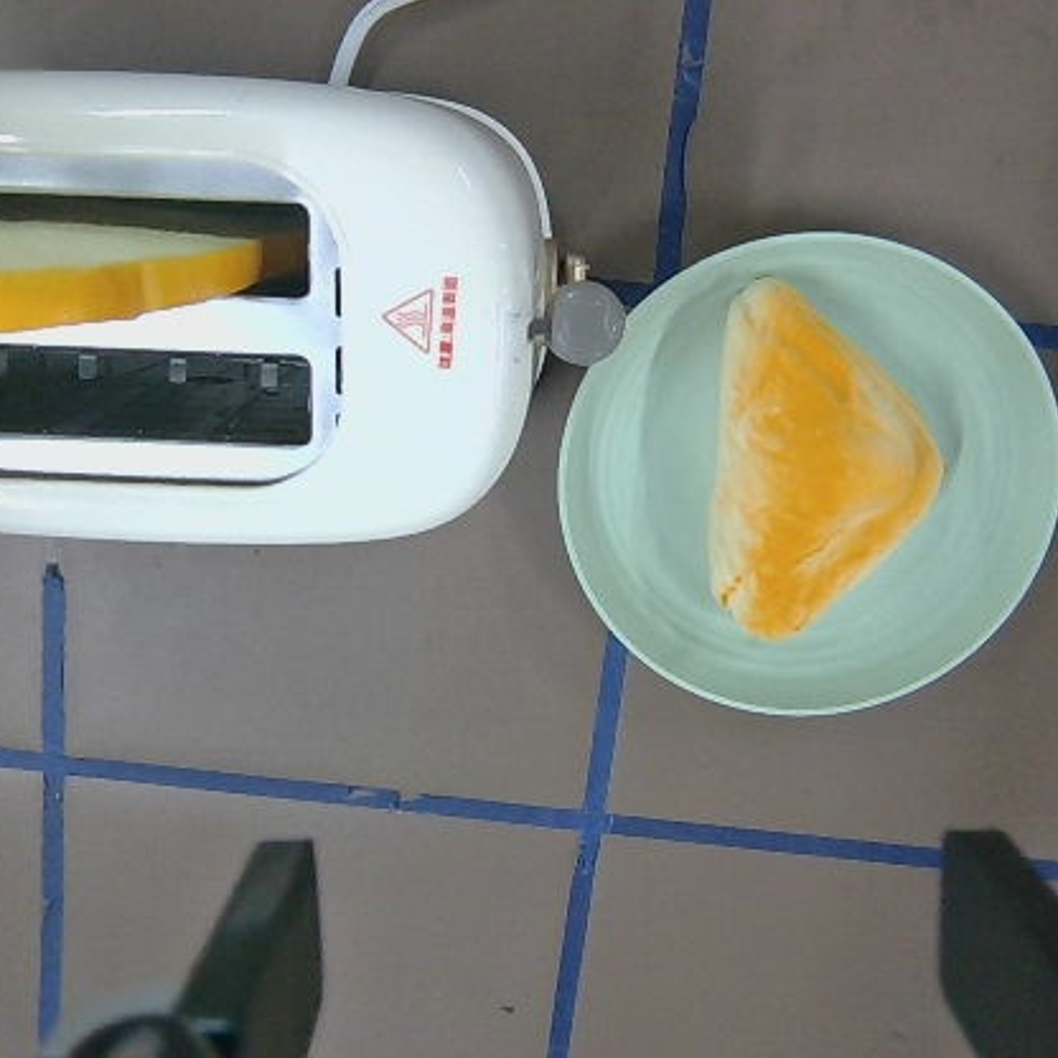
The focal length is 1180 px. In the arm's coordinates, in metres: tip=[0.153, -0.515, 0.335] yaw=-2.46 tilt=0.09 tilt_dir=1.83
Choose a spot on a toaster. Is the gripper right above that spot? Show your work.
Toaster: at (342, 398)
Going straight down, the gripper lands at: (597, 454)
Error right in the picture: about -0.073 m
Error up in the picture: about 0.044 m
Picture right, in the arm's axes = (cos(yaw), sin(yaw)) = (cos(-2.46), sin(-2.46)) = (-0.777, -0.630)
Picture up, in the arm's axes = (-sin(yaw), cos(yaw)) = (0.630, -0.777)
Move = error right * picture right + error up * picture up = -0.073 * (-0.777, -0.630) + 0.044 * (0.630, -0.777) = (0.084, 0.012) m
Goal = tip + move = (0.153, -0.515) + (0.084, 0.012) = (0.237, -0.503) m
Distance to move = sqrt(0.084^2 + 0.012^2) = 0.085 m
Lined up (within 0.02 m)? 0.085 >= 0.02, so no
